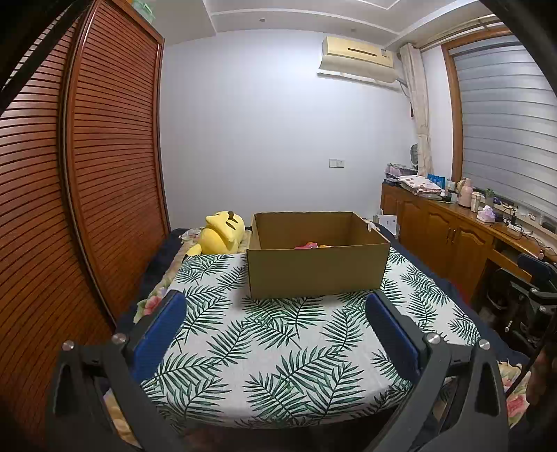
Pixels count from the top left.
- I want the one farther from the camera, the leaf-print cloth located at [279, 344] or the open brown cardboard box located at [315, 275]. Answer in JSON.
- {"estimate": "open brown cardboard box"}
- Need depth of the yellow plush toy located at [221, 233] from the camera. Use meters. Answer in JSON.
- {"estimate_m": 1.08}
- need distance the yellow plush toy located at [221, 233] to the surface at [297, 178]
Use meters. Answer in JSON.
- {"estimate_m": 1.32}
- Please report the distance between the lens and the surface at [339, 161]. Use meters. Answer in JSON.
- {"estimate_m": 2.13}
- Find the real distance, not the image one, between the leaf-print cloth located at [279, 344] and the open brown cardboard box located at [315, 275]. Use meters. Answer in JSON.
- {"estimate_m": 0.16}
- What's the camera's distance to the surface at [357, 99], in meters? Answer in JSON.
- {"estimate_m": 1.88}
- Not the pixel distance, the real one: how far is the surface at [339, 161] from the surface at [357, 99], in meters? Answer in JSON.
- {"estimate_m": 0.76}
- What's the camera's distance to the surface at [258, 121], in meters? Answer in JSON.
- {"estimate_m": 1.92}
